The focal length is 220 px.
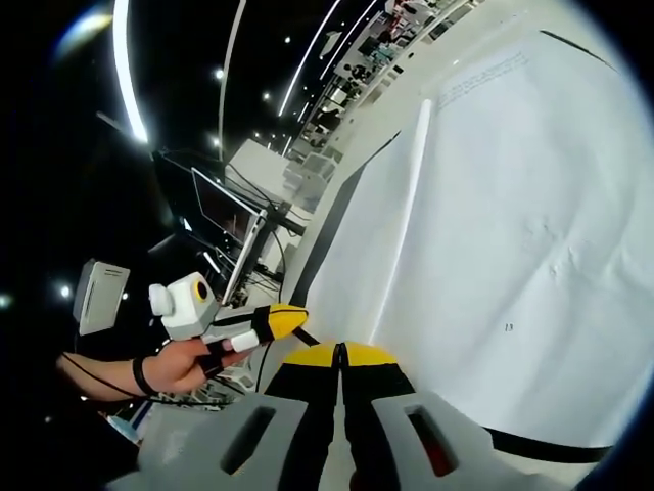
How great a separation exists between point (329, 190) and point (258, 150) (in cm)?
456.7

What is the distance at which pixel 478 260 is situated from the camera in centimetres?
7.6

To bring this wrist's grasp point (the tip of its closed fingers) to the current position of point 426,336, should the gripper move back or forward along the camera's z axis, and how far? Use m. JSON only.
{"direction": "back", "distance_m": 0.042}

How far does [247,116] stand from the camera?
3.74 m

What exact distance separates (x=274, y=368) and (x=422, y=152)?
0.33 m

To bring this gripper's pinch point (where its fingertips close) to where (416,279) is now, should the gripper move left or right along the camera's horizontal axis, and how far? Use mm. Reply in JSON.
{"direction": "right", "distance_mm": 39}

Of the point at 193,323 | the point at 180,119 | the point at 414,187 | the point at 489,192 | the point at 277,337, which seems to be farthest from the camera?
the point at 180,119

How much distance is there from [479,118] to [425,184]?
0.231 ft

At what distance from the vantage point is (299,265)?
45.1 centimetres

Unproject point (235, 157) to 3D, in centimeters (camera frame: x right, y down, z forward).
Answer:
(-223.7, -209.1, 416.7)

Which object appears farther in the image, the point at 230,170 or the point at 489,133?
the point at 230,170

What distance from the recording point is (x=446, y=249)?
9.8cm

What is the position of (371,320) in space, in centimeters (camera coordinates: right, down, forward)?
(2.3, 4.5, 13.1)

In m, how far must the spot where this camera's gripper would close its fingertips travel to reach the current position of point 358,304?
0.04

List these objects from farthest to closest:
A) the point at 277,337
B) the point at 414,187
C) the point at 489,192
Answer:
the point at 277,337 > the point at 414,187 > the point at 489,192

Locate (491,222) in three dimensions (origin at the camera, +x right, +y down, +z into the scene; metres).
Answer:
(0.069, -0.012, 0.077)

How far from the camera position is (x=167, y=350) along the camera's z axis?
0.629 ft

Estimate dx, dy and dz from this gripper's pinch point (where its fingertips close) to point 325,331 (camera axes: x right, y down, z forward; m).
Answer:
(-0.013, 0.013, 0.062)

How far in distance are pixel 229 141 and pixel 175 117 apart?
1.83 m

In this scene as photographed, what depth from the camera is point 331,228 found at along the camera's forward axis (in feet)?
1.18

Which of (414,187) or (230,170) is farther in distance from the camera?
(230,170)

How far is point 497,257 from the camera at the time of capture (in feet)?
0.22

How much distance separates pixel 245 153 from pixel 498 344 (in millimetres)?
5152

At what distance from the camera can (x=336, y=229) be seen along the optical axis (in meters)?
0.33

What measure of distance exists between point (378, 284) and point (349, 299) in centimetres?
4.0

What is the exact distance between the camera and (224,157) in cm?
403.8

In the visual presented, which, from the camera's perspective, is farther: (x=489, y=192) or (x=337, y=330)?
(x=337, y=330)
